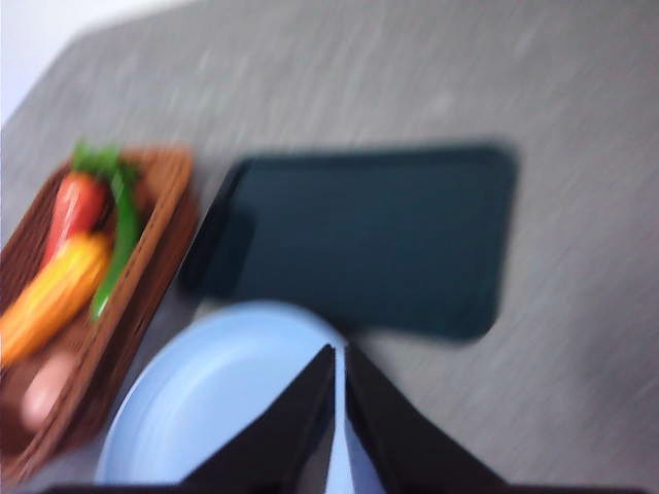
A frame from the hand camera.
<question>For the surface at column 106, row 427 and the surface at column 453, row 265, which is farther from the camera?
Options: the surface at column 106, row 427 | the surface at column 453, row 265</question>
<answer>the surface at column 106, row 427</answer>
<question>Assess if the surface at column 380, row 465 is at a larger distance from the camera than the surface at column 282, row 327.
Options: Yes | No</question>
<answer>No</answer>
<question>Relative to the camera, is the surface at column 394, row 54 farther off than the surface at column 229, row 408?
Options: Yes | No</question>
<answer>Yes</answer>
